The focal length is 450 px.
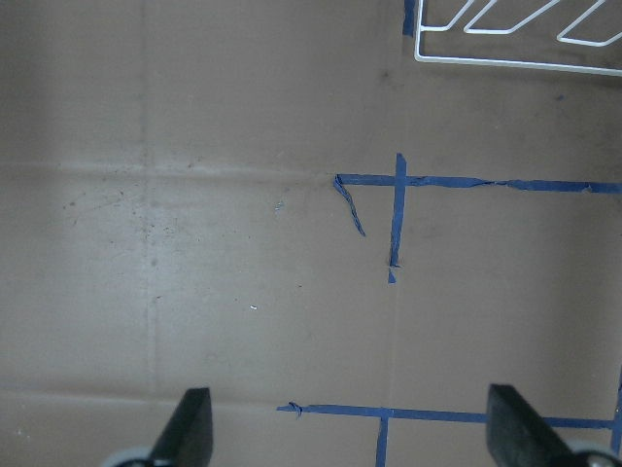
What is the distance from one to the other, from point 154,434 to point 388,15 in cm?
49.3

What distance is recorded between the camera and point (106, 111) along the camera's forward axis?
44.3 cm

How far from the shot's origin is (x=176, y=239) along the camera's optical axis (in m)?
0.457

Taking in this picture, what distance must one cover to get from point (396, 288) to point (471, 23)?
0.850ft

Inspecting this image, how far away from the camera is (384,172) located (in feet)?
1.440

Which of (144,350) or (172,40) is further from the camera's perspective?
(144,350)

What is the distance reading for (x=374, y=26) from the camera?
1.382 feet

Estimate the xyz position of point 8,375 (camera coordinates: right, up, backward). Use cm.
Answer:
(-33.6, -15.7, -48.6)

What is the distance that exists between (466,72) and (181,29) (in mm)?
274

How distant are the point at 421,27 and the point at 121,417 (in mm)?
504

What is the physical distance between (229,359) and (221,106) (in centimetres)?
25.8

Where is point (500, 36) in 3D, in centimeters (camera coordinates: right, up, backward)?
(17.0, 18.0, -41.6)

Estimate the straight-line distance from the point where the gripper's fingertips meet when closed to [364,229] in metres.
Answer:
0.297

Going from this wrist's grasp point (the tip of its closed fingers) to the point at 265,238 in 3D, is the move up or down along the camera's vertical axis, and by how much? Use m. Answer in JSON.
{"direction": "up", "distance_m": 0.052}

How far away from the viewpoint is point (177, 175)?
0.448 meters

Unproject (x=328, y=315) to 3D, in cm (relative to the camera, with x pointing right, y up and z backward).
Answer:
(1.3, -8.7, -46.1)

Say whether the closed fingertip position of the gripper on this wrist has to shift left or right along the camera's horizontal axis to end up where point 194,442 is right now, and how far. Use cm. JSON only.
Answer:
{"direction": "left", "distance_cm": 4.5}

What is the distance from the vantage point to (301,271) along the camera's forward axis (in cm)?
45.6

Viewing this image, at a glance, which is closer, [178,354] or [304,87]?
[304,87]

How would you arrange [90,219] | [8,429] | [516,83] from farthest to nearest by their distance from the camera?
[8,429]
[90,219]
[516,83]

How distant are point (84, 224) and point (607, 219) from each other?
52.1 cm

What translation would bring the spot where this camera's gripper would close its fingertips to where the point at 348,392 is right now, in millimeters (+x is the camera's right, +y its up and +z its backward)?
(23, -109, -312)

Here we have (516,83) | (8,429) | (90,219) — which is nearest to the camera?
(516,83)

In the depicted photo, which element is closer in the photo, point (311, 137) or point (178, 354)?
point (311, 137)

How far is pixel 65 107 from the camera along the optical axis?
1.456 ft

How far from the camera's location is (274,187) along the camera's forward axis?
1.463 ft

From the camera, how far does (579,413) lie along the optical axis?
46.2 cm
